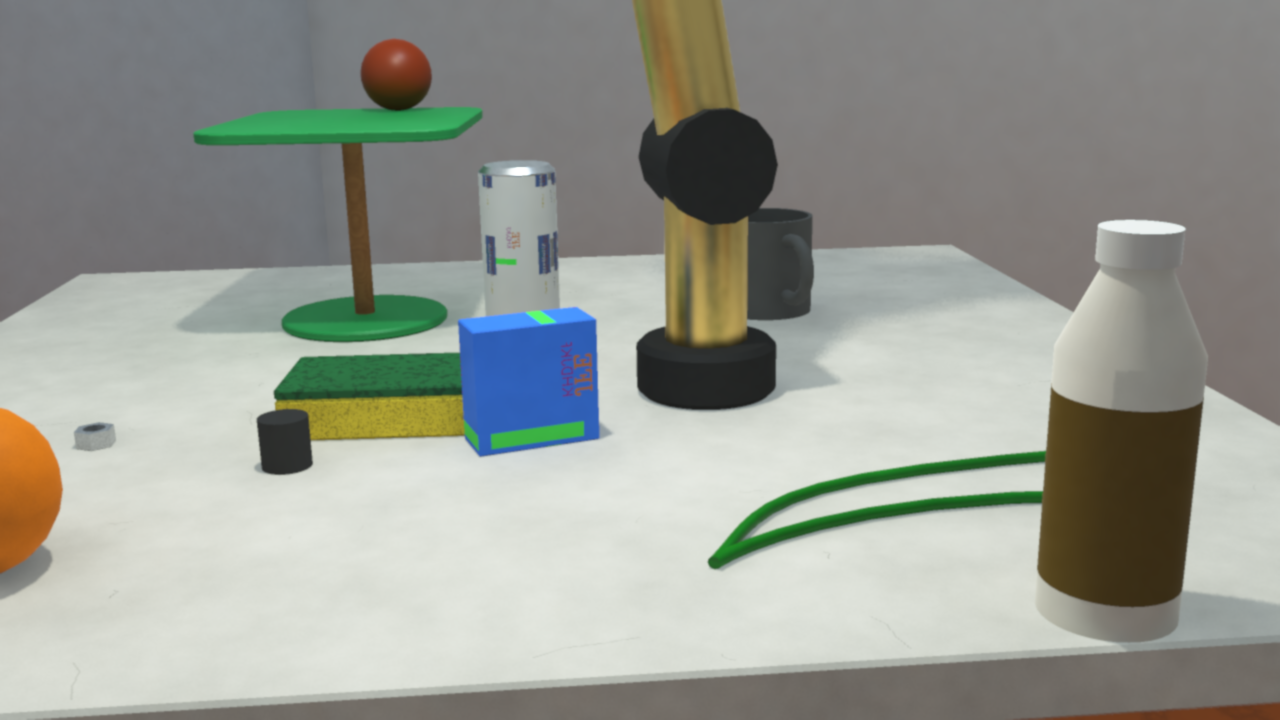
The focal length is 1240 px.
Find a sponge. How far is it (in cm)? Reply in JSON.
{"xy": [376, 395], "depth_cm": 70.9}
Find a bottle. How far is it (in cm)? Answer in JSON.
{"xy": [1122, 443], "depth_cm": 45.6}
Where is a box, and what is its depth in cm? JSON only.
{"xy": [529, 380], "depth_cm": 68.5}
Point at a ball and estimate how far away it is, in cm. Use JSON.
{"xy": [396, 74], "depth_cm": 97.9}
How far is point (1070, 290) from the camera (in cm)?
300.9
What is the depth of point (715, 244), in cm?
74.6
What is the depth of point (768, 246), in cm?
95.6
